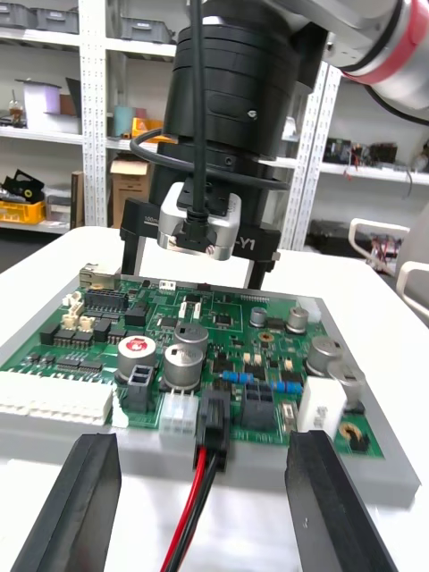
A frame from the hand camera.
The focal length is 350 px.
**Question:** Looking at this photo, what's the depth of the surface at (332, 184)?
**Answer:** 2.59 m

**Question:** Point to a green circuit board, then give the depth in m. Write "n/a" for anything that's not in the picture.
**Answer:** (54, 357), 0.18 m

**Question:** Please report the distance between the lens and the surface at (54, 179).
**Answer:** 2.53 m

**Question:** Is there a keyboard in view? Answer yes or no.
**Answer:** no

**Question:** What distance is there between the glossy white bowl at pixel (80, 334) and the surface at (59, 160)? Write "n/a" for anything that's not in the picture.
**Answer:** n/a

